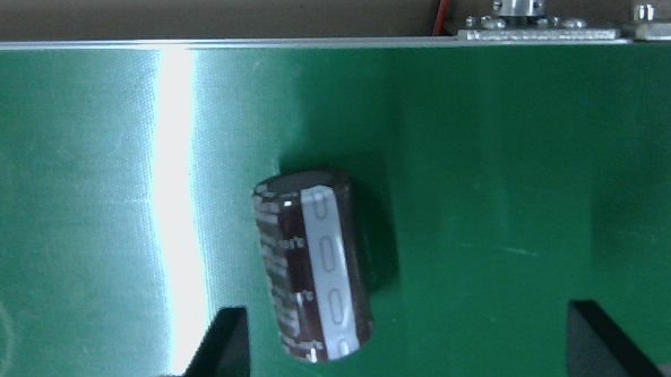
Q1. lateral/vertical alignment correction for the capacitor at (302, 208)
(Unit: centimetres) Number only. Positive means right and up.
A1. (-3.0, +3.5)

Q2. Depth to the capacitor, please. (Unit: centimetres) Number only.
A2. 15.0

